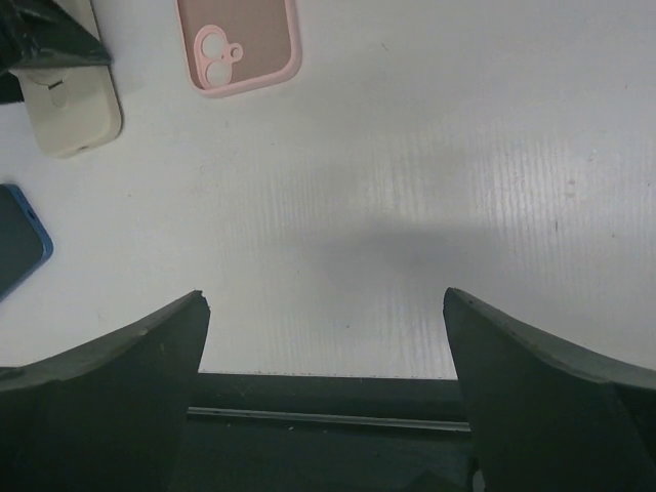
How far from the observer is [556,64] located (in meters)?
0.21

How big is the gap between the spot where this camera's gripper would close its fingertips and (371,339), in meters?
0.11

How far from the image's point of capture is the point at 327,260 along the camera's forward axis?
0.25 meters

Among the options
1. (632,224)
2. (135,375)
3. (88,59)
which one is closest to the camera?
(135,375)

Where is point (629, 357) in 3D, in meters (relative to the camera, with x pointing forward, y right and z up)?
(0.217, 0.164, -0.058)

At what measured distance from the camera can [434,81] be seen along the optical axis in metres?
0.22

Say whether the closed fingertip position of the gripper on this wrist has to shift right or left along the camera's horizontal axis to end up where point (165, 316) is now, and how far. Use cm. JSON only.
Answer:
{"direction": "left", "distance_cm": 4.5}

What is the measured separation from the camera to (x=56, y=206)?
310mm

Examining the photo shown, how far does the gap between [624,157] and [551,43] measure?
0.07 metres

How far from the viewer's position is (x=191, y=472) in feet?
0.99

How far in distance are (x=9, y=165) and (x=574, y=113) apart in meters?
0.40

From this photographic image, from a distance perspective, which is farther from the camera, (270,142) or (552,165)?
(270,142)

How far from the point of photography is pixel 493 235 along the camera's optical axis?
226 mm

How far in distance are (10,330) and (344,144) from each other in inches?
13.00

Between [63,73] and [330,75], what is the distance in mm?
193

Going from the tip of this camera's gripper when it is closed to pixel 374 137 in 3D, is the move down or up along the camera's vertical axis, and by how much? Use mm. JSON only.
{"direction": "up", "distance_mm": 85}

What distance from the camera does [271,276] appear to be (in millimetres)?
266

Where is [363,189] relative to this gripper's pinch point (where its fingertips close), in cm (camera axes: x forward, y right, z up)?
(9.3, 2.2, 5.5)

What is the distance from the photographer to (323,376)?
265 mm

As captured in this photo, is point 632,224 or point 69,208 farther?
point 69,208

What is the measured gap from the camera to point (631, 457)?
6.0 centimetres

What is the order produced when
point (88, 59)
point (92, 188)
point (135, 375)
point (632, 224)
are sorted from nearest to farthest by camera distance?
point (135, 375), point (632, 224), point (88, 59), point (92, 188)

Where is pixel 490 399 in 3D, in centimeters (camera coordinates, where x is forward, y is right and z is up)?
(10.7, 4.3, -4.0)

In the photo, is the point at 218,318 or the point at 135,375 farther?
the point at 218,318

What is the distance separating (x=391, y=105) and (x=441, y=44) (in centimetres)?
4.1

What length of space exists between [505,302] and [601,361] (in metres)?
0.15

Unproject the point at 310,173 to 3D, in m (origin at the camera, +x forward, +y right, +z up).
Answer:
(0.250, -0.012, 0.048)
